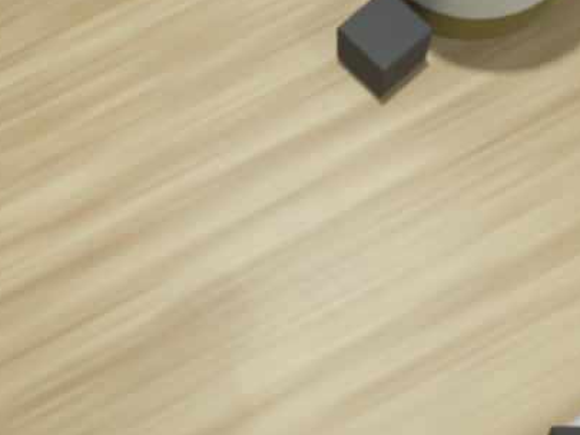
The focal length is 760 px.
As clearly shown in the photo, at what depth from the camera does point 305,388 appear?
0.232m

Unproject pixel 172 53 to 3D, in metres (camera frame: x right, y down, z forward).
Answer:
(-0.041, -0.057, 0.262)

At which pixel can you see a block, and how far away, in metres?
[383, 42], 0.235 metres

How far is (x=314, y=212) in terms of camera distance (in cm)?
24.5

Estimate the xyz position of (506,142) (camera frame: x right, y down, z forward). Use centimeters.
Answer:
(6.9, -2.4, 24.7)

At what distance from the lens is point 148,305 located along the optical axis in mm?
241

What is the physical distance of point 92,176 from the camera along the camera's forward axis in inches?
9.95

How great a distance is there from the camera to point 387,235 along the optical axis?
0.795ft

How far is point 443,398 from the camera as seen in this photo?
229 mm

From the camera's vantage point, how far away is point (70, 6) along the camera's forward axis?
26.9cm

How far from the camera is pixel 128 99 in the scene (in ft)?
0.849
